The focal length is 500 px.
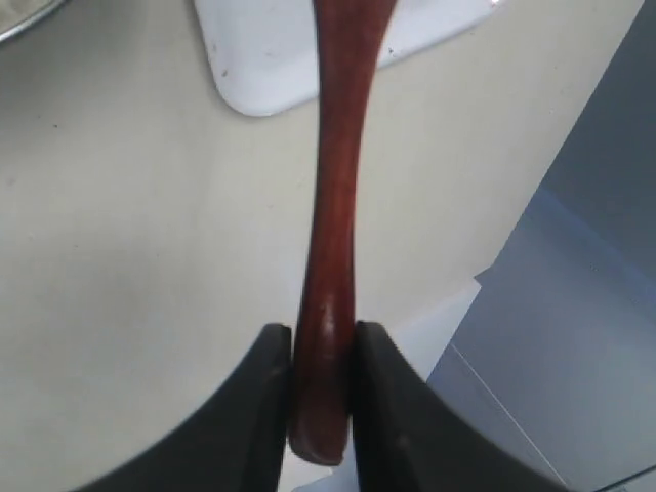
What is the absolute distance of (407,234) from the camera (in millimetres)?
477

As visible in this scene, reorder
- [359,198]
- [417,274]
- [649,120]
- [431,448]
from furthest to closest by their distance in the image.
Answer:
[649,120], [417,274], [359,198], [431,448]

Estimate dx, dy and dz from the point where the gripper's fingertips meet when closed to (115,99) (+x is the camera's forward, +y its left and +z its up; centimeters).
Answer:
(9.3, 8.8, 8.4)

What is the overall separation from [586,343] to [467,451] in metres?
1.009

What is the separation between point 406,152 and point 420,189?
0.206 ft

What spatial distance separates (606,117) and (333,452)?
81.1 centimetres

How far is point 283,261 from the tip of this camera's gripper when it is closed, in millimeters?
265

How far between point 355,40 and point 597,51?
0.426m

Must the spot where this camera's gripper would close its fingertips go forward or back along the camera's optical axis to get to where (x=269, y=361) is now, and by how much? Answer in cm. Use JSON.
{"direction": "back", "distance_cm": 2.6}

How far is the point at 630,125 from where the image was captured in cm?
74.7

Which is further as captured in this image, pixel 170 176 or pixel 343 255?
pixel 170 176

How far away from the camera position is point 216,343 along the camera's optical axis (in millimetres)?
415

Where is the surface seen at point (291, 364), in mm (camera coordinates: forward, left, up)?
(103, 7, -28)

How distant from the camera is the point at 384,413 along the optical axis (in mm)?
79

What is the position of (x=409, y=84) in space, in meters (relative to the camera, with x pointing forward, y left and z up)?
(0.318, -0.052, 0.088)

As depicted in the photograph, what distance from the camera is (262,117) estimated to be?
0.875 feet

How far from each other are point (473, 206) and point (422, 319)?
23.5 cm

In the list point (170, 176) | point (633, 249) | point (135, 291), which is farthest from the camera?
point (633, 249)

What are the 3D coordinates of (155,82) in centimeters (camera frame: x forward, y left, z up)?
(21.8, 7.3, 6.1)

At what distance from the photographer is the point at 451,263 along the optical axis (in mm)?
611

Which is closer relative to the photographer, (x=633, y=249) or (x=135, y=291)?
(x=135, y=291)

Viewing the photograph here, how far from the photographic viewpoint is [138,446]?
0.470 meters

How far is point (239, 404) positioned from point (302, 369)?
0.028m

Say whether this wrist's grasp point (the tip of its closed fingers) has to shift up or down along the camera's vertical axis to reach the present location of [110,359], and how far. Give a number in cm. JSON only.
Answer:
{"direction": "down", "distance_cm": 5.9}

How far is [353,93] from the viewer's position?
0.095 meters

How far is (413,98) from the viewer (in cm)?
33.1

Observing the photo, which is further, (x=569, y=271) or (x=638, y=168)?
(x=569, y=271)
